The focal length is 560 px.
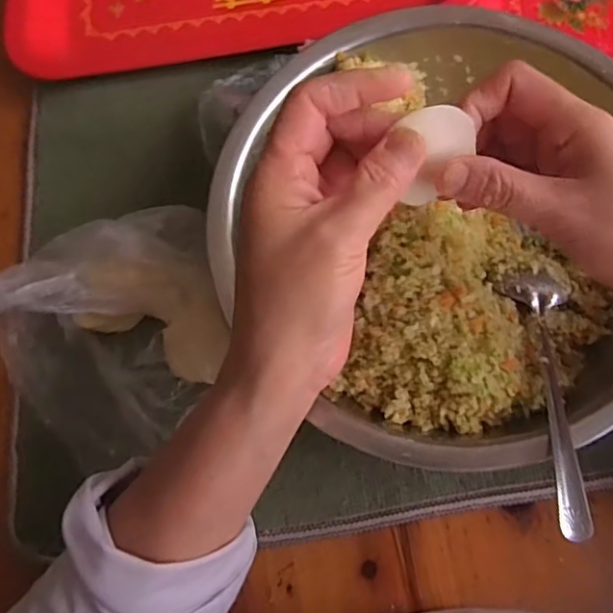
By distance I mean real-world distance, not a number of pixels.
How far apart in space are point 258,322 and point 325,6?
1.136 ft

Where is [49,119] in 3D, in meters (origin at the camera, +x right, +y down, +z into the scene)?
(-0.194, -0.146, 0.454)

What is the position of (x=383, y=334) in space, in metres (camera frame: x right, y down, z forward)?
(0.044, 0.014, 0.310)

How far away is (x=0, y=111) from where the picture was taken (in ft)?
1.545

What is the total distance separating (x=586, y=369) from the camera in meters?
0.334

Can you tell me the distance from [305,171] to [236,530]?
0.181 meters

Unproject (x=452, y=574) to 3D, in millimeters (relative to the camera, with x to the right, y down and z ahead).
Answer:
(91, 162, 348)

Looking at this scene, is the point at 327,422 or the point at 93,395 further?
the point at 93,395

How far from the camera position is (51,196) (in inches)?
17.20

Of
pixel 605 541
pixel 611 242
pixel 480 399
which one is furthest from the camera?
pixel 605 541

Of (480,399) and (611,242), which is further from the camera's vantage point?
(480,399)

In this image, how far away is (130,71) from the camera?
17.92 inches

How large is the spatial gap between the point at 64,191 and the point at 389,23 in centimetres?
26.3

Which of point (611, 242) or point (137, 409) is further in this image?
point (137, 409)

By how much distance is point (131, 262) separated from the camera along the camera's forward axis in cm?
37.5

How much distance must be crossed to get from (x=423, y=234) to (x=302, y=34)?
23.9 centimetres

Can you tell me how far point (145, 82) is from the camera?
0.450 m

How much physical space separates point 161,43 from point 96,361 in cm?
25.7

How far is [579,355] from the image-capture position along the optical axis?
325 mm

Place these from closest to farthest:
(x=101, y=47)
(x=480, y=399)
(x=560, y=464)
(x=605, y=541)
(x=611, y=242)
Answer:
(x=611, y=242) → (x=560, y=464) → (x=480, y=399) → (x=605, y=541) → (x=101, y=47)

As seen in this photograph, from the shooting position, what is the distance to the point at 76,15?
18.65 inches

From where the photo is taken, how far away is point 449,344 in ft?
0.988

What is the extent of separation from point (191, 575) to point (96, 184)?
282 millimetres
